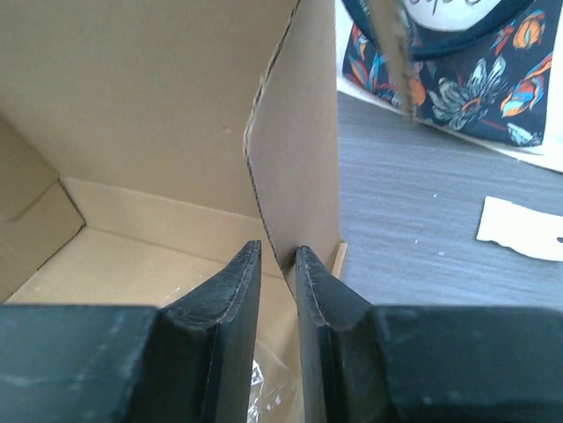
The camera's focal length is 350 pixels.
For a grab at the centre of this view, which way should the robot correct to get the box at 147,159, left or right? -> Left.
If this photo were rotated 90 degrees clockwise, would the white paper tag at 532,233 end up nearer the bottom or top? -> Bottom.
